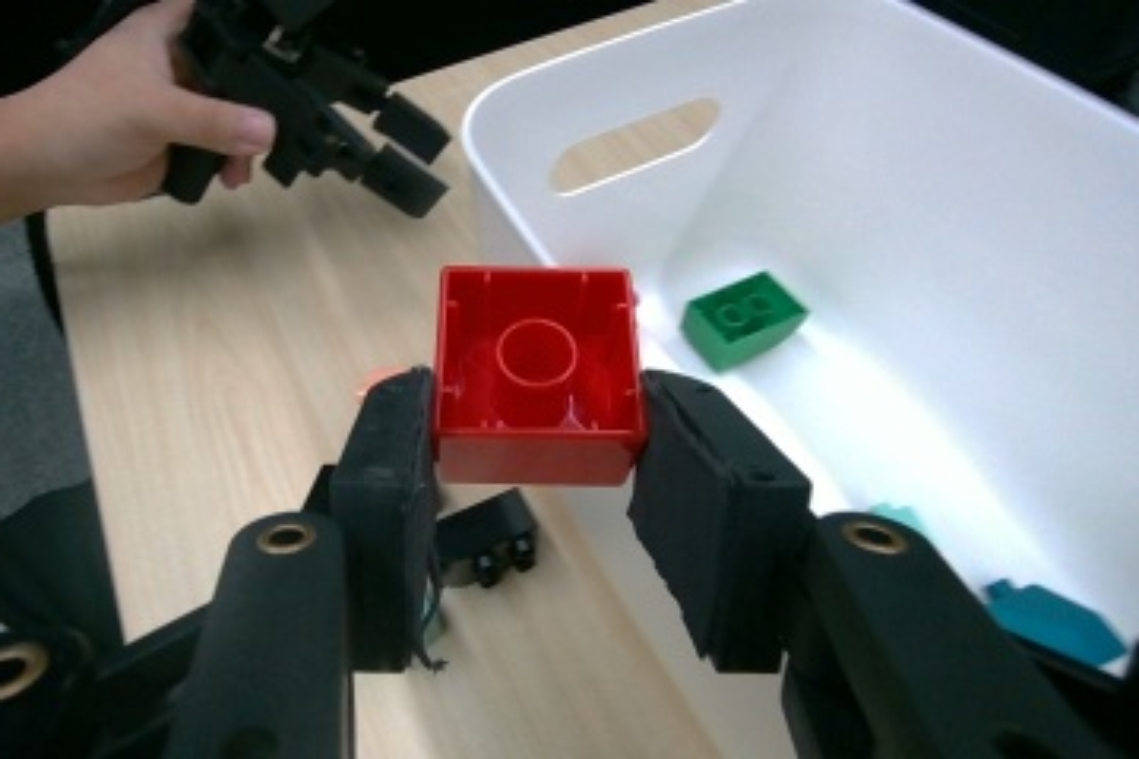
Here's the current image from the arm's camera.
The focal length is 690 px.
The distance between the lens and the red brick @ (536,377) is 4.8in.
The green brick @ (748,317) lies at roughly 12.7in from the camera.
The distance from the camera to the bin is 10.9in.
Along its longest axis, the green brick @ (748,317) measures 2.0in.
